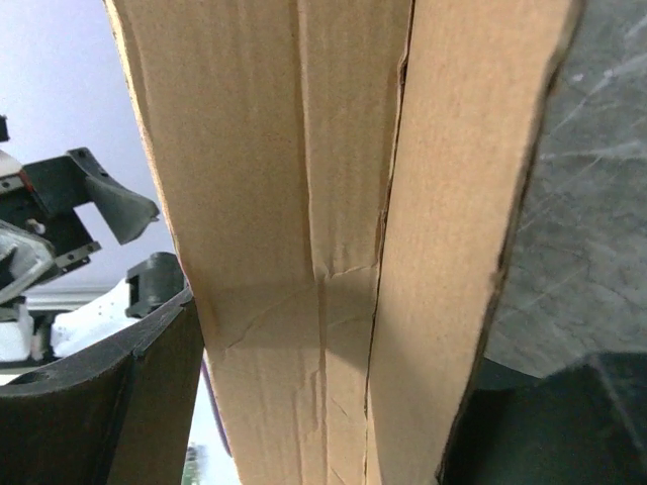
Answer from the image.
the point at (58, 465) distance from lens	57 mm
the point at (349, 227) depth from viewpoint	106 mm
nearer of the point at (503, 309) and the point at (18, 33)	the point at (503, 309)
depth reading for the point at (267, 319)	122 mm
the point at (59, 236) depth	382 mm
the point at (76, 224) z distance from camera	396 mm
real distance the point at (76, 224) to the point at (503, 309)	366 mm
